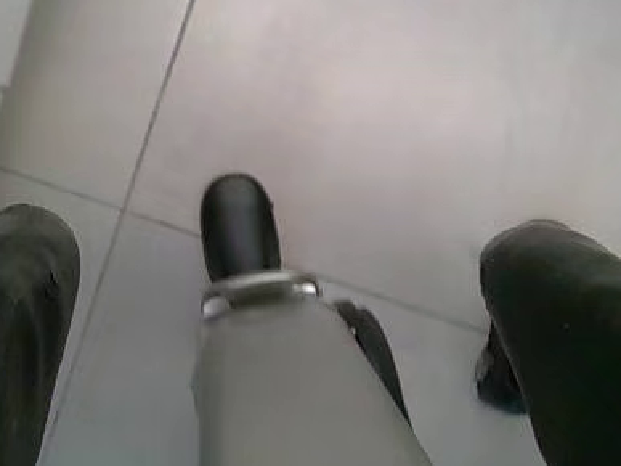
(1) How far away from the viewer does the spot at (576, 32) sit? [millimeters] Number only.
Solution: 615
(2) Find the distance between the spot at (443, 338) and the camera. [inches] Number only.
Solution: 26.1
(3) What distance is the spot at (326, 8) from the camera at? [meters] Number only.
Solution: 0.587
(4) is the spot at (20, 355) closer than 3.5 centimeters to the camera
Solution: No
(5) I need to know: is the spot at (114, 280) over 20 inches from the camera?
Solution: Yes
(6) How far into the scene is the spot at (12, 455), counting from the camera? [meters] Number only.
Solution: 0.070
